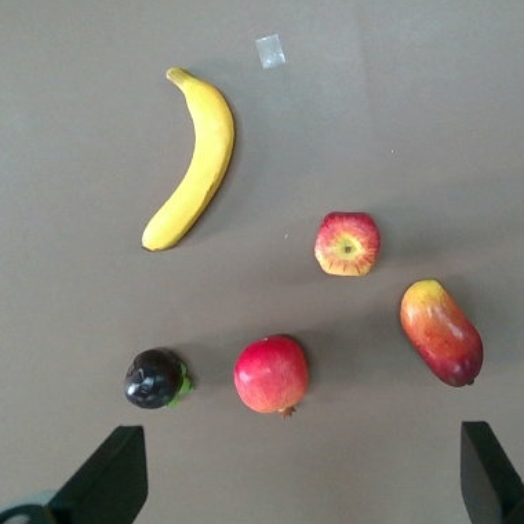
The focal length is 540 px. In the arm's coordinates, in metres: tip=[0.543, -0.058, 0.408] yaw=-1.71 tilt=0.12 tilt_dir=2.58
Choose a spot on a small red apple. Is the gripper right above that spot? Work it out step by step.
Small red apple: at (346, 242)
Spot straight below the gripper: (348, 225)
Gap right in the image ≈ -0.002 m
Gap up in the image ≈ -0.016 m
Image right, in the arm's axes = (cos(yaw), sin(yaw)) = (cos(-1.71), sin(-1.71)) = (-0.139, -0.990)
Image up, in the arm's axes = (-sin(yaw), cos(yaw)) = (0.990, -0.139)
Move = gap right · image right + gap up · image up = -0.002 · (-0.139, -0.990) + (-0.016) · (0.990, -0.139) = (-0.016, 0.004) m
Target = tip + move = (0.543, -0.058) + (-0.016, 0.004) = (0.527, -0.054) m
Length of the move = √((-0.016)² + 0.004²) = 0.016 m
Lined up (within 0.02 m)? 0.016 < 0.02, so yes
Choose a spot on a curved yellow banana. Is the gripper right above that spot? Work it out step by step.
Curved yellow banana: at (173, 221)
Spot straight below the gripper: (348, 225)
Gap right in the image ≈ -0.179 m
Gap up in the image ≈ 0.002 m
Image right, in the arm's axes = (cos(yaw), sin(yaw)) = (cos(-1.71), sin(-1.71)) = (-0.139, -0.990)
Image up, in the arm's axes = (-sin(yaw), cos(yaw)) = (0.990, -0.139)
Move = gap right · image right + gap up · image up = -0.179 · (-0.139, -0.990) + 0.002 · (0.990, -0.139) = (0.027, 0.177) m
Target = tip + move = (0.543, -0.058) + (0.027, 0.177) = (0.570, 0.119) m
Length of the move = √(0.027² + 0.177²) = 0.179 m
Lined up (within 0.02 m)? 0.179 ≥ 0.02, so no
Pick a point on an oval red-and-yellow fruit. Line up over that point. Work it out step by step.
Oval red-and-yellow fruit: at (439, 330)
Spot straight below the gripper: (348, 225)
Gap right in the image ≈ 0.090 m
Gap up in the image ≈ -0.111 m
Image right, in the arm's axes = (cos(yaw), sin(yaw)) = (cos(-1.71), sin(-1.71)) = (-0.139, -0.990)
Image up, in the arm's axes = (-sin(yaw), cos(yaw)) = (0.990, -0.139)
Move = gap right · image right + gap up · image up = 0.090 · (-0.139, -0.990) + (-0.111) · (0.990, -0.139) = (-0.122, -0.074) m
Target = tip + move = (0.543, -0.058) + (-0.122, -0.074) = (0.421, -0.132) m
Length of the move = √((-0.122)² + (-0.074)²) = 0.143 m
Lined up to begin with (within 0.02 m)? 0.143 ≥ 0.02, so no
